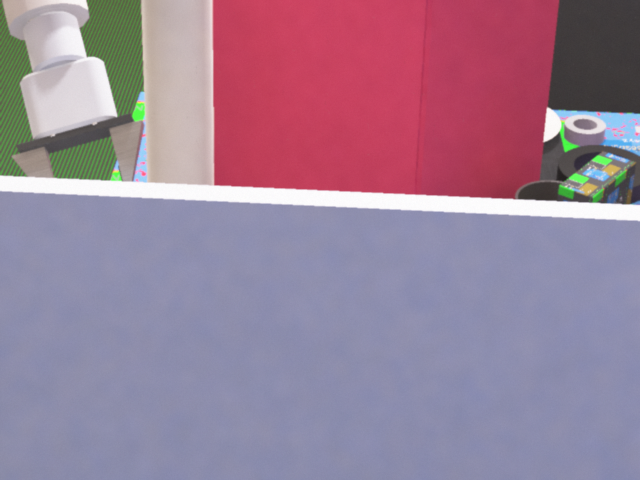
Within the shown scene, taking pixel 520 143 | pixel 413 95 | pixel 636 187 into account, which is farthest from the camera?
pixel 636 187

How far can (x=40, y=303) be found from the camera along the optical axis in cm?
112.5

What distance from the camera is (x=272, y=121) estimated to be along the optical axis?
1.736 metres

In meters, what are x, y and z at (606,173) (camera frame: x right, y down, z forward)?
(0.297, -0.069, 1.626)

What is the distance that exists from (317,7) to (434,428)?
0.604m

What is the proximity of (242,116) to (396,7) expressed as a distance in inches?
10.90

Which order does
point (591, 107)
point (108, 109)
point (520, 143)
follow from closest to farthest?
point (108, 109) → point (520, 143) → point (591, 107)

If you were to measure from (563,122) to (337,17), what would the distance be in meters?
0.586

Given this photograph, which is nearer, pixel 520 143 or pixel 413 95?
pixel 413 95

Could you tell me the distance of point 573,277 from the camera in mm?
1088

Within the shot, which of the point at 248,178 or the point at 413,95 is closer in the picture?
the point at 413,95

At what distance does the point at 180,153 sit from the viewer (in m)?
1.506

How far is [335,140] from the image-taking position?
5.534ft

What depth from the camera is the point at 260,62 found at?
1710 millimetres

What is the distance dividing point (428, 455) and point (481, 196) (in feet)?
2.058

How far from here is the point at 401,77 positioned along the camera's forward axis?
5.224ft

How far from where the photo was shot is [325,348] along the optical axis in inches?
44.55

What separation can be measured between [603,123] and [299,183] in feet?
1.687

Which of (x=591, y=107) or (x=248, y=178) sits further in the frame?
(x=591, y=107)

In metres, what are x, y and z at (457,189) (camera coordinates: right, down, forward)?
(0.150, -0.055, 1.709)

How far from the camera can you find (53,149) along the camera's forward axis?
4.052 feet

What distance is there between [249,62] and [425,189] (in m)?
0.246

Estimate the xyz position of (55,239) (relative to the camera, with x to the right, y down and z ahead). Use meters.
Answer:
(-0.185, 0.000, 1.095)
